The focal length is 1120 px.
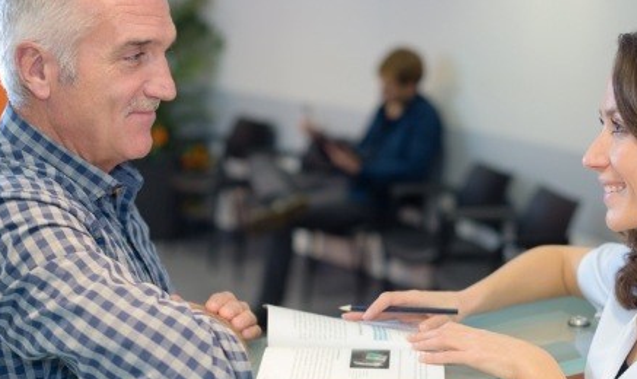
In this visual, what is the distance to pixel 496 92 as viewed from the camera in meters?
5.80

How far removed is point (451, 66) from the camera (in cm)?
606

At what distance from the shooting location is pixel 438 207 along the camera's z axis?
6055mm

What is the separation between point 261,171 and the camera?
703cm

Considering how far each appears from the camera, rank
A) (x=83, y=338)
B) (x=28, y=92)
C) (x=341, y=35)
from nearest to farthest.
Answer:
(x=83, y=338) → (x=28, y=92) → (x=341, y=35)

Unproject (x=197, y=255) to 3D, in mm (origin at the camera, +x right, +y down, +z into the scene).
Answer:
(-773, 424, 7170)

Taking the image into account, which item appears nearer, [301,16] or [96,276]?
[96,276]

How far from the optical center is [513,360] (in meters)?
1.63

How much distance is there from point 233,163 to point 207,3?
1096mm

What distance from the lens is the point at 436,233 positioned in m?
5.76

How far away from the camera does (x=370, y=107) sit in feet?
21.8

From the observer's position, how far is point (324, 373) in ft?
5.50

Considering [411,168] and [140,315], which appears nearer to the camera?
[140,315]

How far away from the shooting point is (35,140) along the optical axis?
1.78 m

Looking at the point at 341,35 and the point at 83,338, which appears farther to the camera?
the point at 341,35

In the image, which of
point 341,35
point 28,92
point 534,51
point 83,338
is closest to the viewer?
point 83,338

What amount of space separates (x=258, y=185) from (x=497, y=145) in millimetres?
1718

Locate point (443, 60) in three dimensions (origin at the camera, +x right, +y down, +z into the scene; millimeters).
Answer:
(682, -702, 6091)

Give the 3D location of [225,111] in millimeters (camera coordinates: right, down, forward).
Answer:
(-651, -544, 7848)

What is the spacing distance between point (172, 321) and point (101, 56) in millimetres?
513

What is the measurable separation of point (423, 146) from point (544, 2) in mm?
982

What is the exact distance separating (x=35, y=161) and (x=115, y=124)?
0.53 ft

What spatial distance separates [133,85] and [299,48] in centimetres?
537
